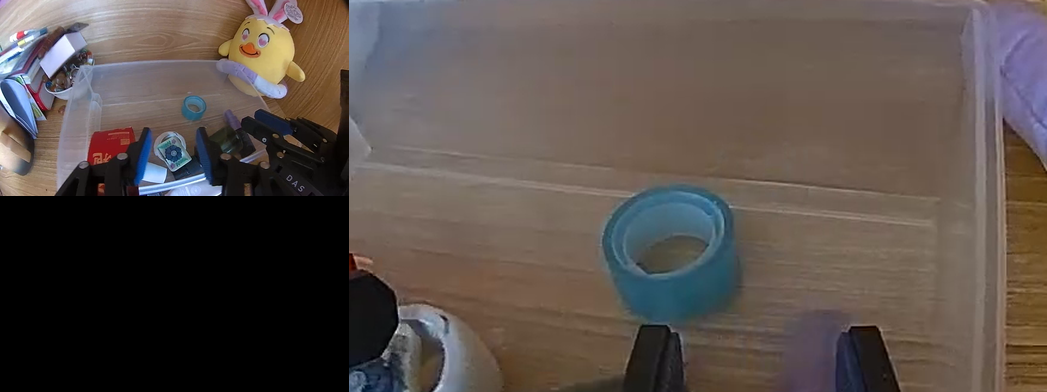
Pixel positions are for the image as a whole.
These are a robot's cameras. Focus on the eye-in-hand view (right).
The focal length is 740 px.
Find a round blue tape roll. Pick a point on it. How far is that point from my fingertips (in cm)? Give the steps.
Where the fingertips would meet: at (757, 374), depth ~ 12.9 cm
Round blue tape roll: at (673, 265), depth ~ 21.4 cm
Ahead = object depth - fingertip depth = 21.4 - 12.9 = 8.5 cm
Right of the fingertips ~ -2.4 cm
Down from the fingertips ~ -0.9 cm
Total distance = sqrt(ahead**2 + right**2 + down**2) = sqrt(8.5**2 + (-2.4)**2 + (-0.9)**2) = 8.9 cm
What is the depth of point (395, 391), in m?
0.158
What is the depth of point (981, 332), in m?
0.121
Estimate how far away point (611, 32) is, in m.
0.215
